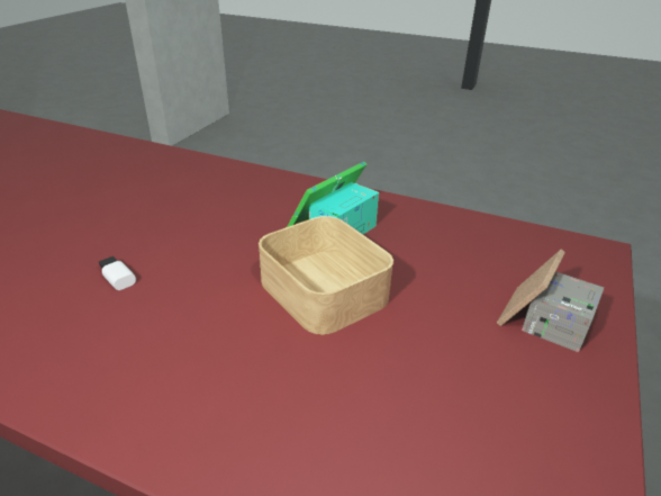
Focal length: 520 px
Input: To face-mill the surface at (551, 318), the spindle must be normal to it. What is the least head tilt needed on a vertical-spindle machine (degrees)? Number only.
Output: 90
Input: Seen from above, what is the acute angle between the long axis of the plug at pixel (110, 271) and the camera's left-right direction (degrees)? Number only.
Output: 48
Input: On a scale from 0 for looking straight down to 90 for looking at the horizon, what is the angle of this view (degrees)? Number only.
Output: 56
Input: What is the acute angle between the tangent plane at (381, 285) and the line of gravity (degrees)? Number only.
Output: 0
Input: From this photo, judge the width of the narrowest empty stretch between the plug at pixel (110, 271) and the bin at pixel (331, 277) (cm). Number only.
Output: 13.9
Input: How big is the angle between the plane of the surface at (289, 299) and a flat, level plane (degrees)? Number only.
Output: 90
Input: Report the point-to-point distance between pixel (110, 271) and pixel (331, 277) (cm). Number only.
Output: 24.4
